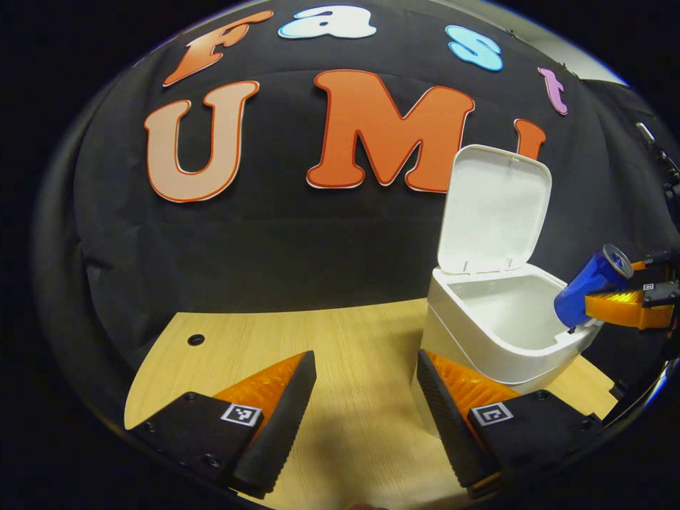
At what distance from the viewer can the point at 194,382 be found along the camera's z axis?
334 millimetres

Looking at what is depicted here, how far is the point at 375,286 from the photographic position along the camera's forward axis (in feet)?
1.88

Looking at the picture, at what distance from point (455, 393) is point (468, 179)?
10.00 inches

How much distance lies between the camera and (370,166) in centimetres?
41.4

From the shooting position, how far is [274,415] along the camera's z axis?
7.1 centimetres

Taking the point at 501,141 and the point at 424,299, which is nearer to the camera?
the point at 501,141

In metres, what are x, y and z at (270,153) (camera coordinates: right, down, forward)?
(-0.135, -0.214, 0.371)

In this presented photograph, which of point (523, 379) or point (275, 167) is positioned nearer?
point (523, 379)

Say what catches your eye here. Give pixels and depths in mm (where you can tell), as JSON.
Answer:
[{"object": "pop can", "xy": [588, 285]}, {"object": "white garbage bin", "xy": [478, 340], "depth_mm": 151}, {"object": "wooden desktop", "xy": [336, 354], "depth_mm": 451}]

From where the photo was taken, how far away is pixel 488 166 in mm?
217

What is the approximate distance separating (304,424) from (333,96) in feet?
2.18

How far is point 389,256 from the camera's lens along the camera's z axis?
529mm

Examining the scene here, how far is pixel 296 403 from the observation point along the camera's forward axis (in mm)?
95

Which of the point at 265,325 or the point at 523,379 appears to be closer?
the point at 523,379

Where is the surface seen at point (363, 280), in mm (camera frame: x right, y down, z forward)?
(58, 71, 556)

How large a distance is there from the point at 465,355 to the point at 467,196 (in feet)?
0.68

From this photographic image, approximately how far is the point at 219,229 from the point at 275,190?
0.509ft

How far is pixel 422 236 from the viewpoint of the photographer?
51.4 cm
